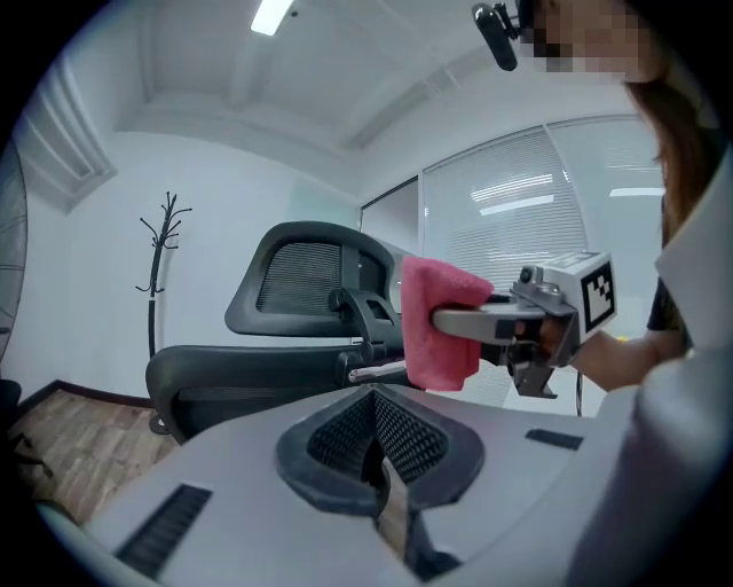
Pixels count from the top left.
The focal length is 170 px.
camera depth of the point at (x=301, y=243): 0.267 metres
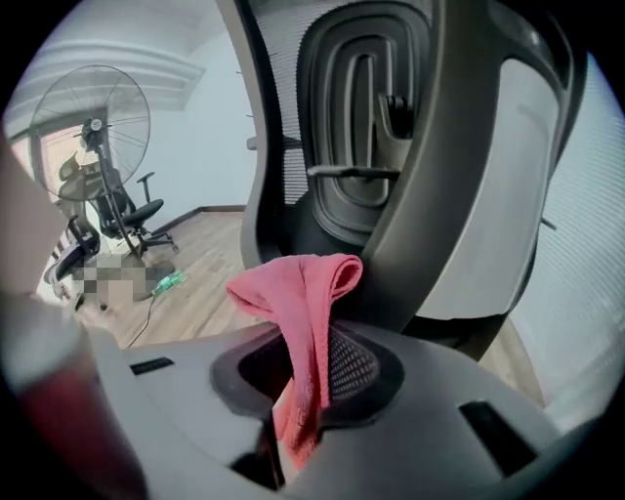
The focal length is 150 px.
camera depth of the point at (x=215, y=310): 0.607 metres
